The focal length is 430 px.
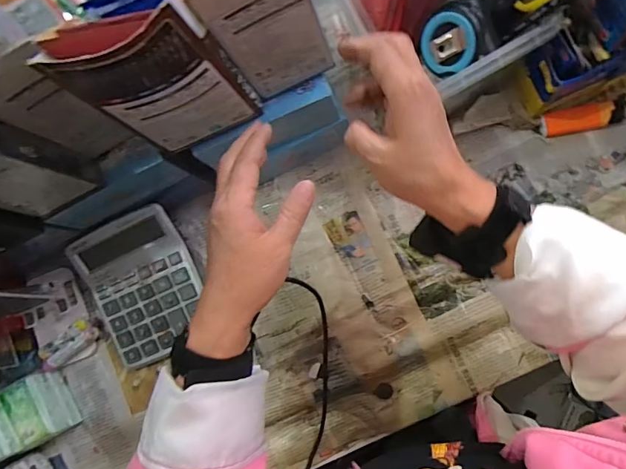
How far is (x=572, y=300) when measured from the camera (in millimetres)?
265

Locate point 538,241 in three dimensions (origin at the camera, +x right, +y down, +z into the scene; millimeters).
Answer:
(146, 5, 266)

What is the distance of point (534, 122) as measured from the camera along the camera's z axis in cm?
47.0

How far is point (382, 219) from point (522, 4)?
241mm

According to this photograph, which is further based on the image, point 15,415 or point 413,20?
point 15,415

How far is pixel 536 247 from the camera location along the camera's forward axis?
0.869 ft

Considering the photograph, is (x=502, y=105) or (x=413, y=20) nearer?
(x=413, y=20)

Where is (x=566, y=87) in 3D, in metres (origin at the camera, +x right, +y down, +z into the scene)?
(0.246, -0.140, 0.411)

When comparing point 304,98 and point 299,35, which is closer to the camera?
point 299,35

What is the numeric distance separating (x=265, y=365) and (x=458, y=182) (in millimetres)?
327

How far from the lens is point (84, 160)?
0.46 meters

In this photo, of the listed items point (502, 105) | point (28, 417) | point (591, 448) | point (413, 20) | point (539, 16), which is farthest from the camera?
point (28, 417)

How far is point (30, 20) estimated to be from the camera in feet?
1.30

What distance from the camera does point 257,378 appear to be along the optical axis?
332mm

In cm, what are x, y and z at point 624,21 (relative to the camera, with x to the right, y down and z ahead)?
(25.9, -17.5, 35.3)

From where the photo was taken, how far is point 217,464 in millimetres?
299

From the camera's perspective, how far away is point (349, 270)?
49.8cm

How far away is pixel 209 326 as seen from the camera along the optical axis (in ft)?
0.99

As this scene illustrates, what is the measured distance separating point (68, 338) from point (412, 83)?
50.0 cm

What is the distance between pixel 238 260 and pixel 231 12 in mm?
173

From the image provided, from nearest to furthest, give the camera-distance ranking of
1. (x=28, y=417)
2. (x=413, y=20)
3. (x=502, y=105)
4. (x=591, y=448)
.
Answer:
1. (x=591, y=448)
2. (x=413, y=20)
3. (x=502, y=105)
4. (x=28, y=417)

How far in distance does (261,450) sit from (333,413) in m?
0.20

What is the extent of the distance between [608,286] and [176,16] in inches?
12.64
